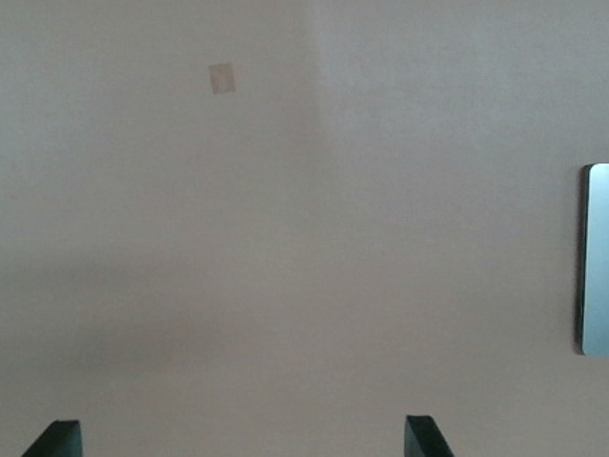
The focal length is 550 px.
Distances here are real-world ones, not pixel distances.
[INFO] the spot at pixel [444, 263]–the spot at pixel [358, 191] distance: 0.120 meters
[INFO] the spot at pixel [382, 440]–the spot at pixel [161, 62] distance: 0.465 meters
[INFO] the spot at pixel [501, 212]–the spot at pixel [33, 205] distance: 0.484 meters
[INFO] sensor-to-spot at pixel [501, 212] distance: 0.581 meters
[INFO] the spot at pixel [382, 440] distance from viewpoint: 0.608 meters
[INFO] depth to the spot at pixel [33, 205]: 0.543 meters
